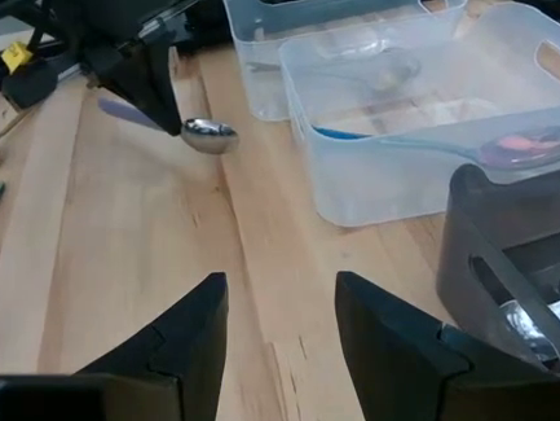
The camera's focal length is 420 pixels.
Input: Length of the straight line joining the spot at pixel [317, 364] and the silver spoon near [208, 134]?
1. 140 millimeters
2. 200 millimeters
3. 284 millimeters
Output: 2
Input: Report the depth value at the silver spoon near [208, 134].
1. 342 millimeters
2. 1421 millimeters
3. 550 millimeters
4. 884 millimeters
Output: 1
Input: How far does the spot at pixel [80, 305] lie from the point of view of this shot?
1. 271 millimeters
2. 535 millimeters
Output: 1
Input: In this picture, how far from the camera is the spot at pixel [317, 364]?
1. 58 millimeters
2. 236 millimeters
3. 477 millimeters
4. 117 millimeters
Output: 2
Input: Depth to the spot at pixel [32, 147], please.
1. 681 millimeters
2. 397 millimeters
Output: 2
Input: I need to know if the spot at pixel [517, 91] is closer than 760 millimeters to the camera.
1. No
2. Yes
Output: 2
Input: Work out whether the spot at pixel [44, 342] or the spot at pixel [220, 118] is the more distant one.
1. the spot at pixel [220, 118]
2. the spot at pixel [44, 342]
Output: 1
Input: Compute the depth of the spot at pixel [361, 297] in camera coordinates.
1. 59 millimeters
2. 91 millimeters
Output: 2
